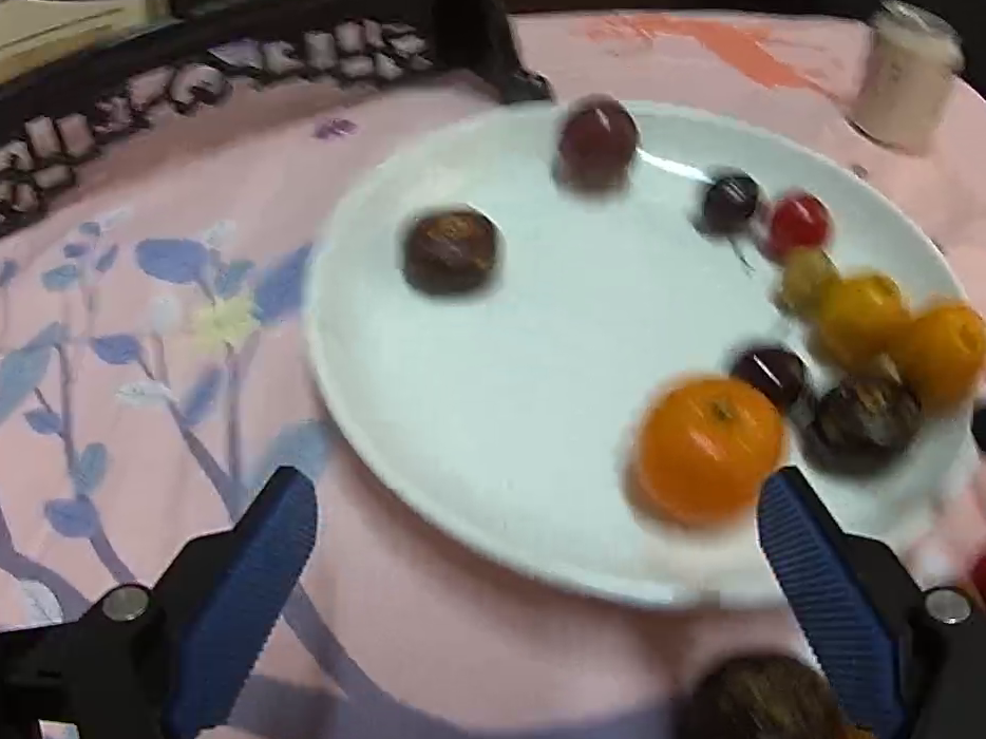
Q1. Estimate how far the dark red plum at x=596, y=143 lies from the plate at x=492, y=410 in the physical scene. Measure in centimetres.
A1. 13.9 centimetres.

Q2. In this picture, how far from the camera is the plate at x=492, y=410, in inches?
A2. 8.5 inches.

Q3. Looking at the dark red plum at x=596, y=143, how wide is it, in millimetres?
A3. 38 millimetres.

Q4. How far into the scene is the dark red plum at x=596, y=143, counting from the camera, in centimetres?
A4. 29.1 centimetres.

